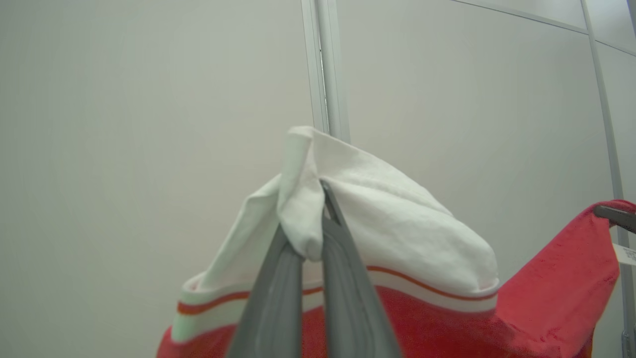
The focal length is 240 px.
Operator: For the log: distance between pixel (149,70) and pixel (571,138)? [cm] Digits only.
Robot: 100
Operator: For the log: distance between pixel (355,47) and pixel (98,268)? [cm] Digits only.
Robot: 54
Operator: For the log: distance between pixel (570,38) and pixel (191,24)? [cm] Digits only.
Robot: 100
